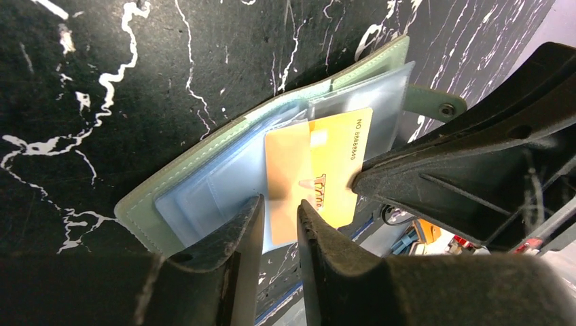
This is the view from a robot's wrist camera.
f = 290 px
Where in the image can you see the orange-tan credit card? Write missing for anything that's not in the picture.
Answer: (326,163)
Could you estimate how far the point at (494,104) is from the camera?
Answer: about 0.151 m
